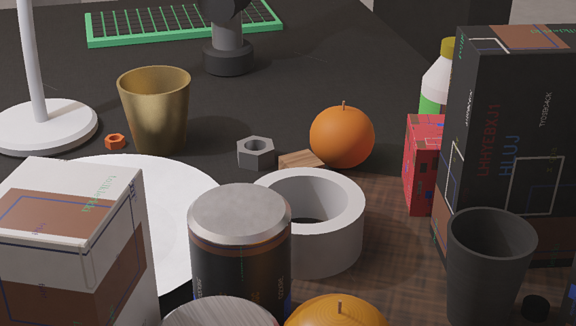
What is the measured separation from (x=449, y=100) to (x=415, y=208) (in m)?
0.134

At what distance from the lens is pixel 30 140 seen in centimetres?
76.0

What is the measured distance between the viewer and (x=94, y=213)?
0.328 m

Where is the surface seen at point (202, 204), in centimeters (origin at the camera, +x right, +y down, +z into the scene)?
(-6.1, 2.9, 49.3)

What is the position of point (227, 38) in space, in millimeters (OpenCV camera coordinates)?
(-82, -168, 932)

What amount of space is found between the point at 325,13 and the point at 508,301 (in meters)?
0.759

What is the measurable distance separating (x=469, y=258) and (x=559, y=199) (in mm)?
125

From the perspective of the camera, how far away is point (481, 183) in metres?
0.552

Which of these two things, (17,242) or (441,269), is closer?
(17,242)

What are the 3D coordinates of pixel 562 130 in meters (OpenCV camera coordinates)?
(0.211, -0.025, 0.531)

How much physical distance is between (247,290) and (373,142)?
294mm

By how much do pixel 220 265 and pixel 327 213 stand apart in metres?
0.204

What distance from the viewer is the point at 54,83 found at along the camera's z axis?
0.930m

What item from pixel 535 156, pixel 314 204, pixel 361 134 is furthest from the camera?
pixel 361 134

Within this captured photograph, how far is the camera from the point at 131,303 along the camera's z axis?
0.369 metres

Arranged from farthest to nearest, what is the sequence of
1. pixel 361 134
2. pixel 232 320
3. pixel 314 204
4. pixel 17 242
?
pixel 361 134 → pixel 314 204 → pixel 232 320 → pixel 17 242

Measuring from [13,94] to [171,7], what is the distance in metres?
0.348

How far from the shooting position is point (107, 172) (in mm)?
360

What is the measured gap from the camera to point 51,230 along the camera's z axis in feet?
1.039

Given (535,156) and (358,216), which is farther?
(358,216)

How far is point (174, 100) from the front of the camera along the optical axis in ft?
2.388

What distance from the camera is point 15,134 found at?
772mm

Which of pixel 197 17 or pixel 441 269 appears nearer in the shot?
pixel 441 269
